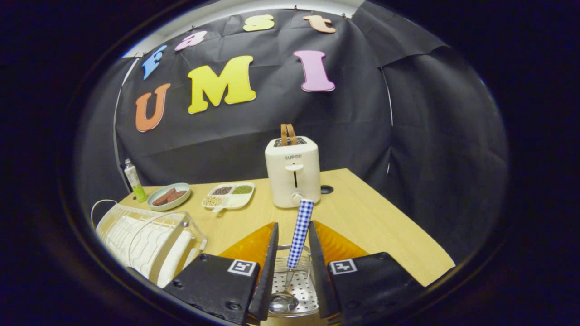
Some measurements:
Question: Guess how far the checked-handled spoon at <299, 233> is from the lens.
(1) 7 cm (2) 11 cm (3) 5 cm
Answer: (2)

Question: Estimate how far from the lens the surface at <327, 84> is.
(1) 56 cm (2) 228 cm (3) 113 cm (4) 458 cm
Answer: (1)

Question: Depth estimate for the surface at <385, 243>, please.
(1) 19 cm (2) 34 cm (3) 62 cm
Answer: (1)

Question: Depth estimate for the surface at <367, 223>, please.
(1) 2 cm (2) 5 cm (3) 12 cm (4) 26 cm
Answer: (4)

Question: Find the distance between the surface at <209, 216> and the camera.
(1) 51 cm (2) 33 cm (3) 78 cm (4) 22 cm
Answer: (2)

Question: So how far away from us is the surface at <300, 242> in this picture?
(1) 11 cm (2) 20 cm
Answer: (1)

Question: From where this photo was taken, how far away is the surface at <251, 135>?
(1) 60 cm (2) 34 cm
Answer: (1)

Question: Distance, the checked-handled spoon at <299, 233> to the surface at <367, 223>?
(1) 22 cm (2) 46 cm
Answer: (1)

